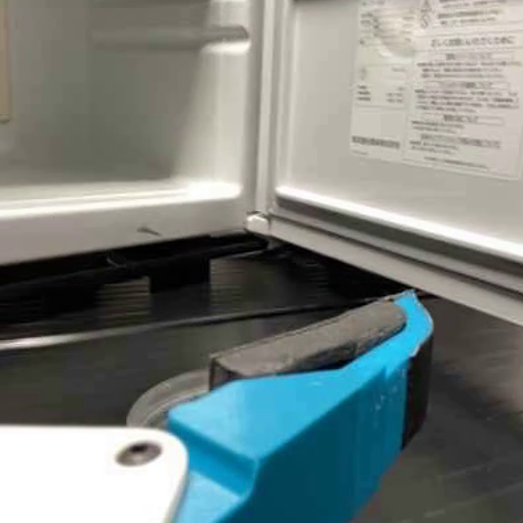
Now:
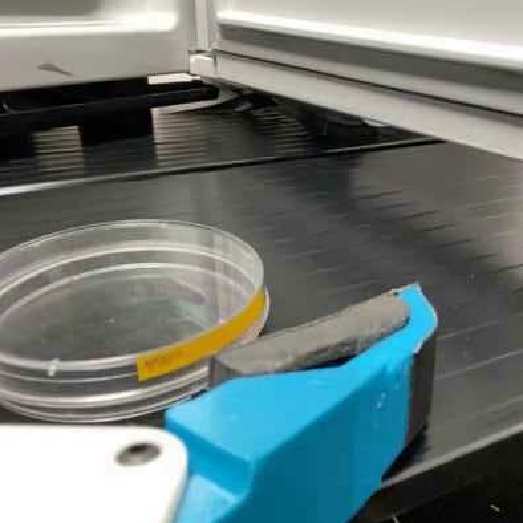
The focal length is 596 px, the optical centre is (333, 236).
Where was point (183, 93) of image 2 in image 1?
[239, 246]
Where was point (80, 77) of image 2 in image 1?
[165, 237]
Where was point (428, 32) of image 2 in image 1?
[449, 225]
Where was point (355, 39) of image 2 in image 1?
[391, 223]
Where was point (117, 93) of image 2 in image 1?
[190, 248]
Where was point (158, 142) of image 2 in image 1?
[221, 289]
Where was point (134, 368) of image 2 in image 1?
hidden
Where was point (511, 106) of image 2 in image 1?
[514, 286]
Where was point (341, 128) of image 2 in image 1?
[371, 279]
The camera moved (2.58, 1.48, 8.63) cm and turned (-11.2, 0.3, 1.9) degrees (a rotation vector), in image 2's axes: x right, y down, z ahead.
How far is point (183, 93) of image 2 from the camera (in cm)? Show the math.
Same point in image 1: (239, 246)
Lens distortion: small
Corrected for the turn = (239, 246) rotated by (11.2, -0.3, -1.9) degrees = (233, 132)
Shift in x = 233 − 183 = 50 px
Pixels from centre = 233 − 333 = -100 px
Depth = (focal length × move right − pixels from centre × move ahead) / shift = (596 × 2.58 − (-100) × 8.63) / 50 = (1537.68 − (-863)) / 50 = 2400.68 / 50 = 48.0 cm
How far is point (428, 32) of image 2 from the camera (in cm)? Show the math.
Same point in image 1: (449, 225)
Lens distortion: small
Corrected for the turn = (449, 225) rotated by (11.2, -0.3, -1.9) degrees = (446, 103)
Shift in y = 103 − 32 = 71 px
Pixels from centre = 103 − 236 = -133 px
Depth = (focal length × move down − pixels from centre × move ahead) / shift = (596 × 1.48 − (-133) × 8.63) / 71 = (882.08 − (-1147.79)) / 71 = 2029.87 / 71 = 28.6 cm
